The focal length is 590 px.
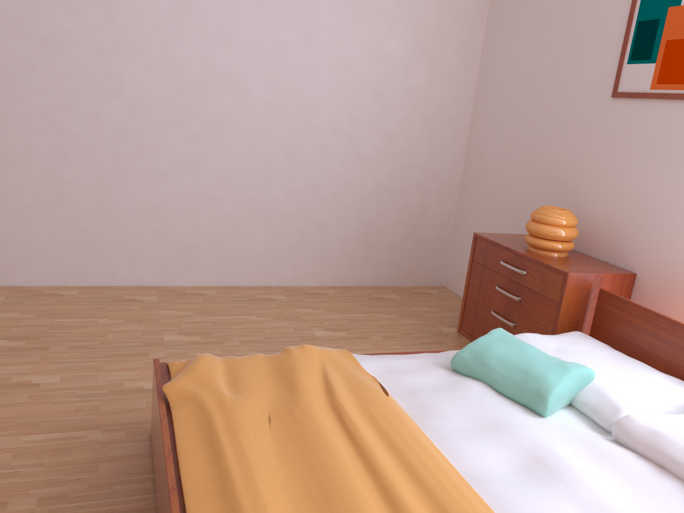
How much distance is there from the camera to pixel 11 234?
3.44m

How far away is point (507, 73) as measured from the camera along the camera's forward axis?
3847mm

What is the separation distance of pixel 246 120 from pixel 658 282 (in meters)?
2.48

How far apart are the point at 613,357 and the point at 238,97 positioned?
2.56 meters

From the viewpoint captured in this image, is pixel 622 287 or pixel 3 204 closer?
pixel 622 287

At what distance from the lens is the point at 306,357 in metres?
2.16

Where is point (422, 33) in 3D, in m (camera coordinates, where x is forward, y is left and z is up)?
(3.95, -0.54, 1.49)

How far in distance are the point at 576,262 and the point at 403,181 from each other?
155 centimetres

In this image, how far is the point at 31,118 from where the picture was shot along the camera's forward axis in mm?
3314

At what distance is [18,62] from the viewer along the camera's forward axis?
10.6 feet

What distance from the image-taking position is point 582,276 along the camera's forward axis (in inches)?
108

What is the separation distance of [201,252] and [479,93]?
2200 millimetres

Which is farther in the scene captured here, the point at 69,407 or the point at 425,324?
the point at 425,324

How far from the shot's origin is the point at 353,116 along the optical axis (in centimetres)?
394

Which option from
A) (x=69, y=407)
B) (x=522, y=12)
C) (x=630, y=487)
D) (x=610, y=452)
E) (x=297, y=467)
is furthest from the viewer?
(x=522, y=12)

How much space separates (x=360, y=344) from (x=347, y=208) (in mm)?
1191

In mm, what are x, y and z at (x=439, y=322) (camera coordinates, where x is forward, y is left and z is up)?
(3732, -612, -415)

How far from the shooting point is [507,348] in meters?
2.23

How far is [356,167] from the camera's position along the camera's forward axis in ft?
13.3

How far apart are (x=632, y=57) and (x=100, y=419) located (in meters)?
2.91

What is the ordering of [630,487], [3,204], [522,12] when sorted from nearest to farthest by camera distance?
[630,487], [3,204], [522,12]

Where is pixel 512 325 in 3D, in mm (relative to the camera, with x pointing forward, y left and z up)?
(3082, -888, -360)
